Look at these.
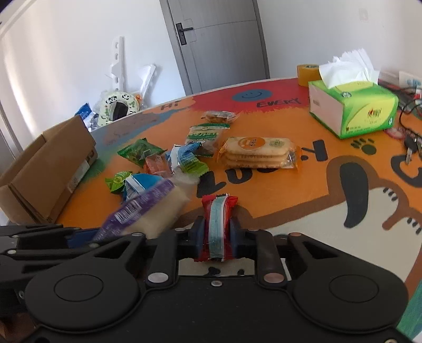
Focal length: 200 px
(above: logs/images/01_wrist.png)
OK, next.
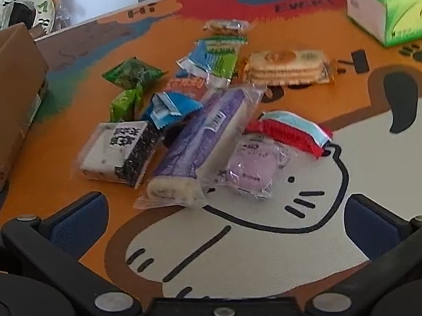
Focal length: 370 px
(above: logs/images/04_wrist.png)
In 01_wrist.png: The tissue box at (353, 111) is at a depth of 199 mm.
